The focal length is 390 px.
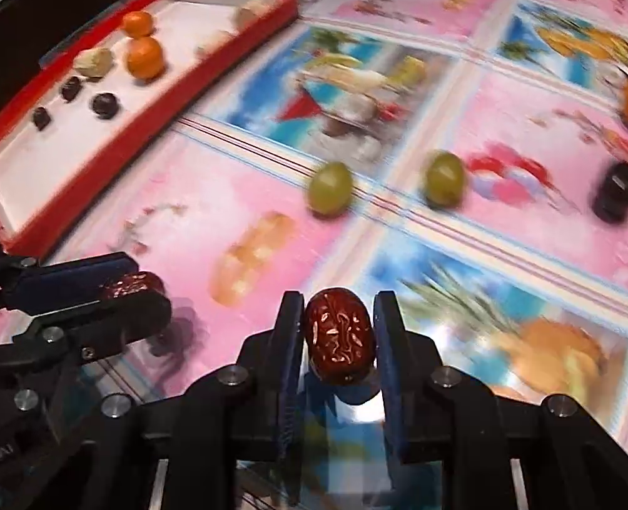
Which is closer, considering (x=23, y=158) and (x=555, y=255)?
(x=555, y=255)

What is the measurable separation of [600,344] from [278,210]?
0.17 meters

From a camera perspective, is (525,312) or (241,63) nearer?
(525,312)

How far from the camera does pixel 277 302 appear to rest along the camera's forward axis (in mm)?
169

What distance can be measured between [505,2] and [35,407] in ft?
1.34

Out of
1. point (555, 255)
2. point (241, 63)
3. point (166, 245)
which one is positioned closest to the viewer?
point (555, 255)

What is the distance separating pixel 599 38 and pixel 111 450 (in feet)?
1.29

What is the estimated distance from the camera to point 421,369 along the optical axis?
86mm

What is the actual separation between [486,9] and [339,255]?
0.26 metres

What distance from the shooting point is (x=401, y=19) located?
0.863 feet

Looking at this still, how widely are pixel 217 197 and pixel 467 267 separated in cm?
13.3

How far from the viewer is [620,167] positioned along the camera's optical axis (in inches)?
5.60

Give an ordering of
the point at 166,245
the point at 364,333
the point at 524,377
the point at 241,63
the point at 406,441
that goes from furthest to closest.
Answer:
the point at 241,63
the point at 166,245
the point at 524,377
the point at 364,333
the point at 406,441

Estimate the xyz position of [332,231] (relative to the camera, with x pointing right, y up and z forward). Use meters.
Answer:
(0.009, 0.011, 0.181)

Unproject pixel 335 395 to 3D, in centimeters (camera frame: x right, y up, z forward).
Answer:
(0.8, -5.6, 14.5)

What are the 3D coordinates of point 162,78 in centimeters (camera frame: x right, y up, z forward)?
(-12.6, 13.9, 27.1)

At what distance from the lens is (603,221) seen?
0.15 m

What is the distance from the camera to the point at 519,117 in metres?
0.20

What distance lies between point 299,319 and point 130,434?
0.06 m

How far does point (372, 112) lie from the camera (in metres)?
0.21

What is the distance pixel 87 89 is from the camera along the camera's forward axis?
0.29 metres

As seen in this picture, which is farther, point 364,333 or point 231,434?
point 364,333

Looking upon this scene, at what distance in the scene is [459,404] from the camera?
72 millimetres
